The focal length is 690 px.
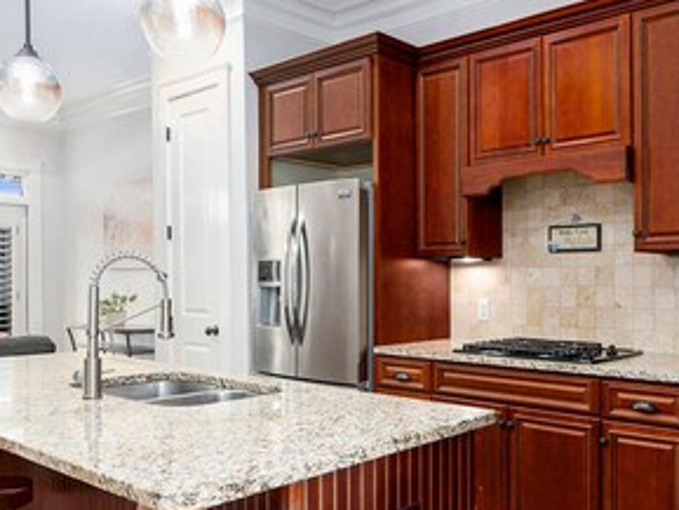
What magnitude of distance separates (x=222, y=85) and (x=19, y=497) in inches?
114

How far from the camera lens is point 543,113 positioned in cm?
310

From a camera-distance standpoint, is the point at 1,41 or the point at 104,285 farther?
the point at 104,285

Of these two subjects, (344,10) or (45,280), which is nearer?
(344,10)

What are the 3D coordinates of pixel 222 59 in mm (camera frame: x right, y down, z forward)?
(-651, -1154, 4430)

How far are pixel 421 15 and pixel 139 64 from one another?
294 cm

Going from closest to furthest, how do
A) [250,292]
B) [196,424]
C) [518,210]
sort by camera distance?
[196,424]
[518,210]
[250,292]

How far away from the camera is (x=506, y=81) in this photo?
3.27 m

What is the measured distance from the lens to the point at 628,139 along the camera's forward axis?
277cm

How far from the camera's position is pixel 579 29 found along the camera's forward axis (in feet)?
9.70

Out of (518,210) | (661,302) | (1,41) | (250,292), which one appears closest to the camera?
(661,302)

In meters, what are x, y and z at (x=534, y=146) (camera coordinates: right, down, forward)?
(0.92, -0.51, 3.13)

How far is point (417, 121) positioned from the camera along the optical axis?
372 centimetres

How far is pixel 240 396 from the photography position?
7.72 feet

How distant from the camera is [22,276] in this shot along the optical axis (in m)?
8.04

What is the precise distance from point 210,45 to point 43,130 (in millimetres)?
6454

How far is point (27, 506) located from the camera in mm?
2231

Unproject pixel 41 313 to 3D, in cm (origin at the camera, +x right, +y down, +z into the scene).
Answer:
(-303, 65, 808)

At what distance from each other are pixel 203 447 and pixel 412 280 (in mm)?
2370

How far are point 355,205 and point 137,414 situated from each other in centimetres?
193

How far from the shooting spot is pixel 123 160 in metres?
7.19

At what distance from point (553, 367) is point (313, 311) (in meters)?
1.48

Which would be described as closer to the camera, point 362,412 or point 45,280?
point 362,412
